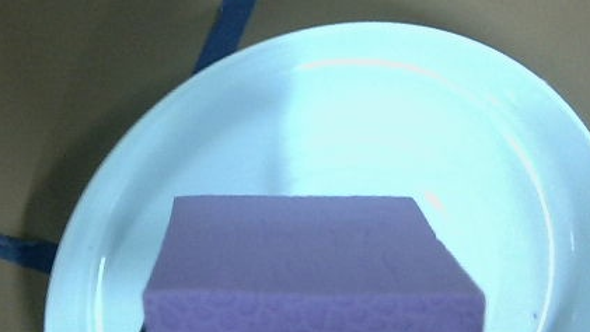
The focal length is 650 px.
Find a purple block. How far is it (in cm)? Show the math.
Location: (290, 306)
Endpoints: (145, 305), (484, 305)
Span in the image = 484 - 145 = 339 px
Physical span ≈ 5.9 cm
Depth = focal length · physical span / span in the image = 650 · 5.9 / 339 = 11.3 cm
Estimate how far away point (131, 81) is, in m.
0.20
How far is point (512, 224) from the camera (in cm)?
23.0
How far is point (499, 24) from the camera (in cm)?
22.1
